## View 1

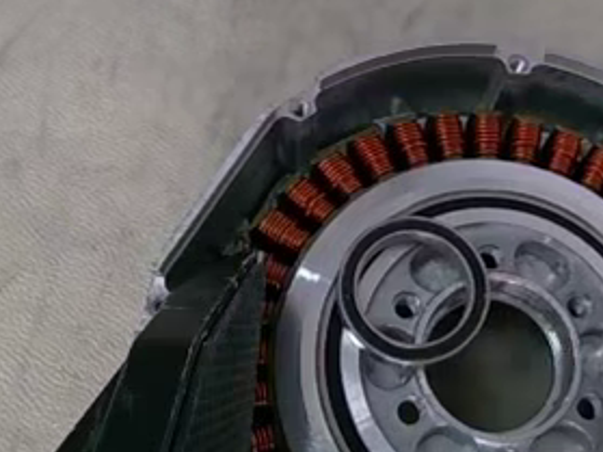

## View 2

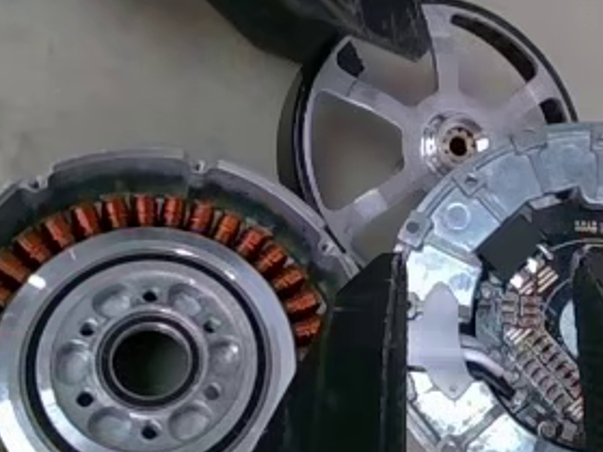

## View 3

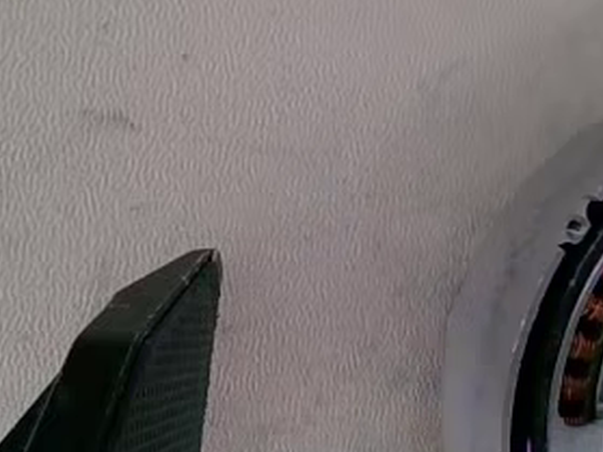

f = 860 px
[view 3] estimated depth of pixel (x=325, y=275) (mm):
126
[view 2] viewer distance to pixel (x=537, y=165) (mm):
149
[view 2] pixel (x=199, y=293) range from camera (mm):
193
